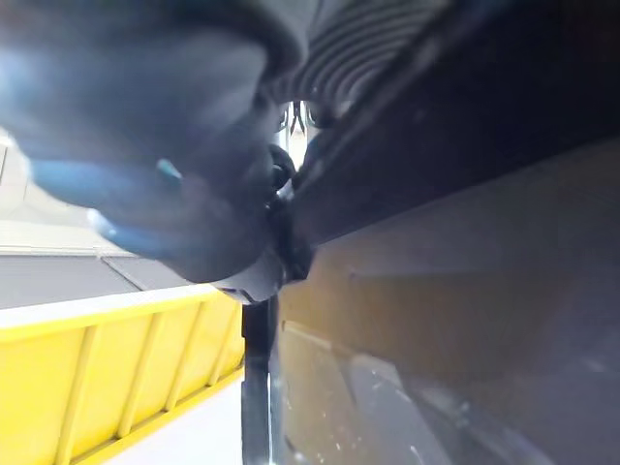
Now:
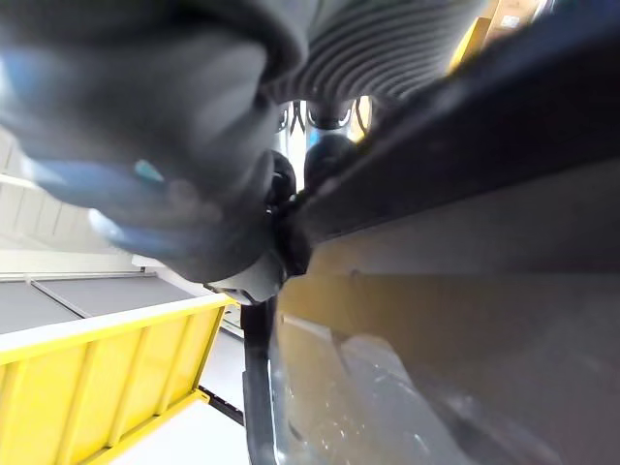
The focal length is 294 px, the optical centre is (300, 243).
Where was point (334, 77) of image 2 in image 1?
on the gripper
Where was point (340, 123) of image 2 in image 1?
hidden
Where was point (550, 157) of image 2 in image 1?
on the gripper
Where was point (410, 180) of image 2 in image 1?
on the gripper
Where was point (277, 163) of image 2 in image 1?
on the gripper
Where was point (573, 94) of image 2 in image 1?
on the gripper
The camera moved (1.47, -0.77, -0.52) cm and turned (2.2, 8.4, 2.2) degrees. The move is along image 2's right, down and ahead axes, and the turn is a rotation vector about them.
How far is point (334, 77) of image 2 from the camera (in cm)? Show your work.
Match in image 1: it moves with the camera, so can't triangulate
Depth ≈ 6.5 cm
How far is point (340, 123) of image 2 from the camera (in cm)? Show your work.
Match in image 1: hidden, so can't triangulate
Depth ≈ 12.1 cm
